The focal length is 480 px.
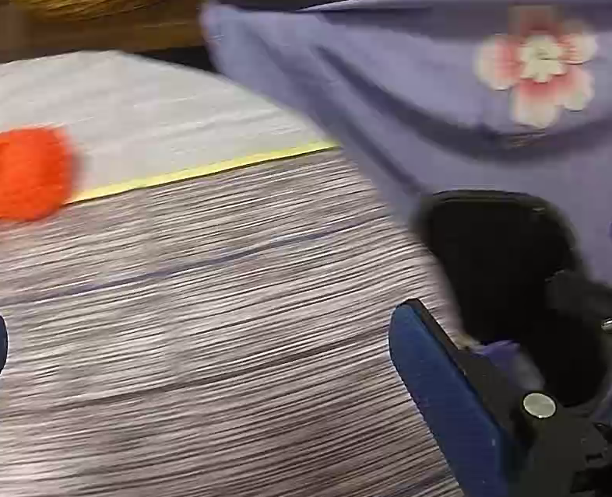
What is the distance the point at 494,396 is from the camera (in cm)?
8.4

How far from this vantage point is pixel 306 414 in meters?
0.21

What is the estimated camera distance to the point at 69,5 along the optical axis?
0.56m

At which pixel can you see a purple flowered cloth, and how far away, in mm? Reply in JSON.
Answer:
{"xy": [469, 84], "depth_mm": 571}

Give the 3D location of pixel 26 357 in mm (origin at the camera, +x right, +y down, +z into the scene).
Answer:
(-141, 63, 216)

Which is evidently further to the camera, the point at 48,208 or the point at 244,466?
the point at 48,208

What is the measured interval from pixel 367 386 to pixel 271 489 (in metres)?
0.07

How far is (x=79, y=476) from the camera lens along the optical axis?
177 mm

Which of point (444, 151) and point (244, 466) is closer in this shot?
point (244, 466)

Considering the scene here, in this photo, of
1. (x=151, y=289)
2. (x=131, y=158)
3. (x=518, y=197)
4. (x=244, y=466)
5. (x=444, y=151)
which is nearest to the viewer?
(x=244, y=466)

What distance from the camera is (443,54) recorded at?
22.45 inches

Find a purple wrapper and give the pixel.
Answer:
(497, 362)

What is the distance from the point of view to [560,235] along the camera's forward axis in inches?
21.05

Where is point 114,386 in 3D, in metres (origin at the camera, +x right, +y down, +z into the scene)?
(-0.088, 0.070, 0.212)

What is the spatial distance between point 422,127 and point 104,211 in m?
0.46

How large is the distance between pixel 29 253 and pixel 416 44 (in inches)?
20.47

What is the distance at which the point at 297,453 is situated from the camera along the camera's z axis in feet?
0.65

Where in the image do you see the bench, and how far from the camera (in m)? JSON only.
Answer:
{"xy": [119, 428], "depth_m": 0.197}

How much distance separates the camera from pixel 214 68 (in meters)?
0.61

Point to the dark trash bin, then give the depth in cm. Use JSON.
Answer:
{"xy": [501, 272], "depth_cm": 64.3}

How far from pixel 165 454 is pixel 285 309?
9.9cm
